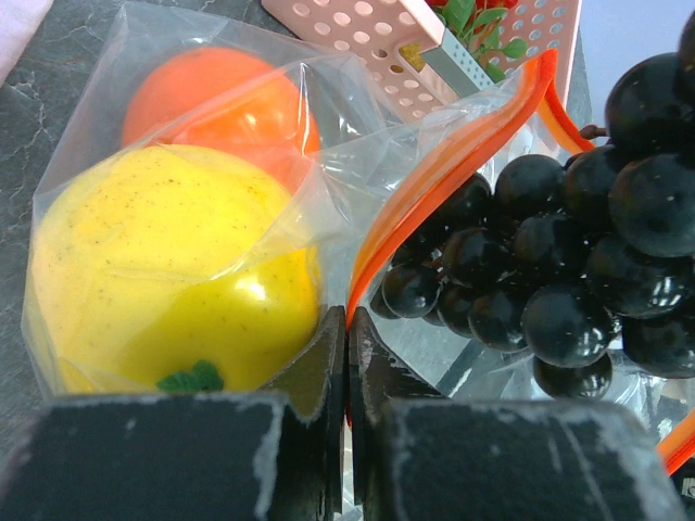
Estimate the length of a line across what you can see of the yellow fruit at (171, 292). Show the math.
Actual size ≈ 6.6 cm
Endpoints: (169, 145), (173, 372)
Size in the image = √((173 - 169)² + (372 - 145)²) = 227 px
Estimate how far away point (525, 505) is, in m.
0.029
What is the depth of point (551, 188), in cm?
14.1
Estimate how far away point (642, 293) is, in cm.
11.5
